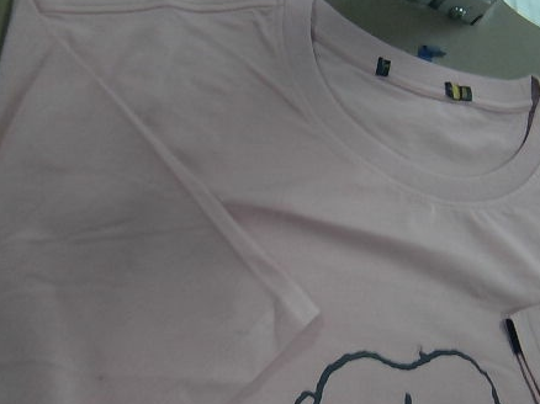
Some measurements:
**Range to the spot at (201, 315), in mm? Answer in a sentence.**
In this image, the depth of the spot at (201, 315) is roughly 260 millimeters.

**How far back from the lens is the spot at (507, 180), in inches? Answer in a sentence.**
From where the picture was taken, the spot at (507, 180) is about 13.5 inches away.

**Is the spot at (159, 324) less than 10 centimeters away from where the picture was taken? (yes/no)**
no

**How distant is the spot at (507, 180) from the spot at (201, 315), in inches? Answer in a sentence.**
From the spot at (201, 315) to the spot at (507, 180) it is 8.0 inches.

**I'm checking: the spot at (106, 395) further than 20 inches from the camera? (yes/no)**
no

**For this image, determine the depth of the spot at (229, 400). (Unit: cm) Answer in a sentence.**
The distance from the camera to the spot at (229, 400) is 25.0 centimeters.

